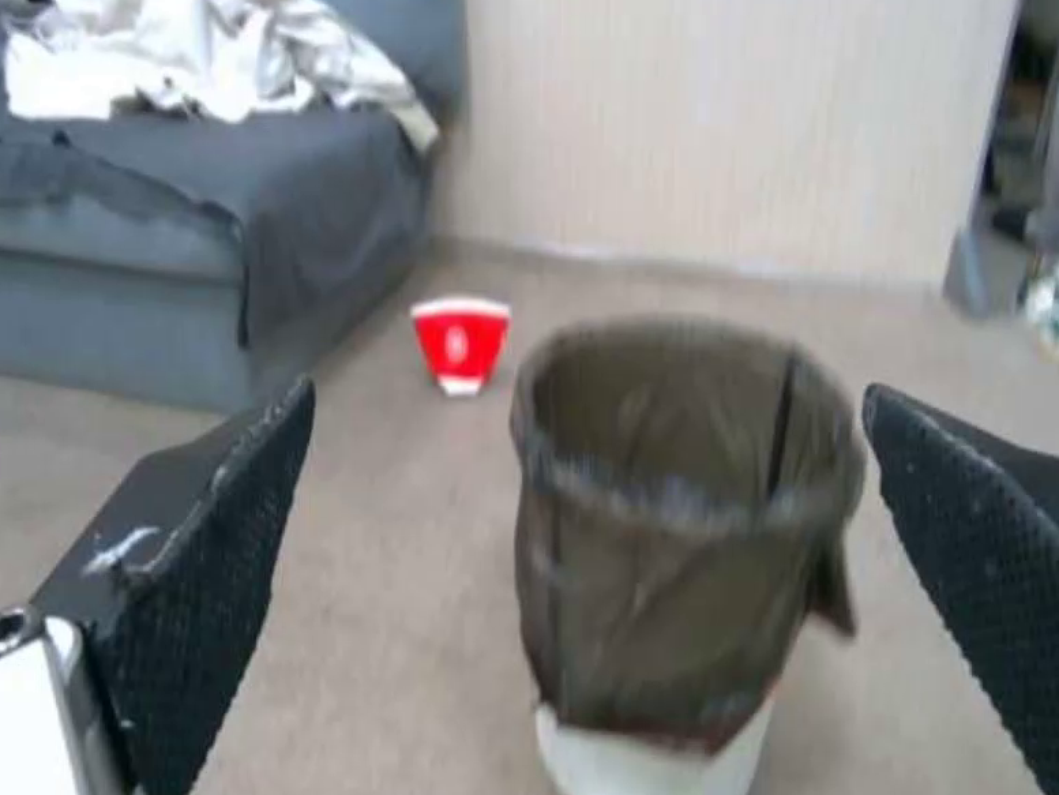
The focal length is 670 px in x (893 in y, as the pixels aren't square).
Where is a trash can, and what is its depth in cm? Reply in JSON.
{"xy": [678, 561], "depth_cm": 39.6}
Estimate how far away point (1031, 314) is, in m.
1.27
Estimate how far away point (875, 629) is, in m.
0.68
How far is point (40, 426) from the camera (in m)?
0.92
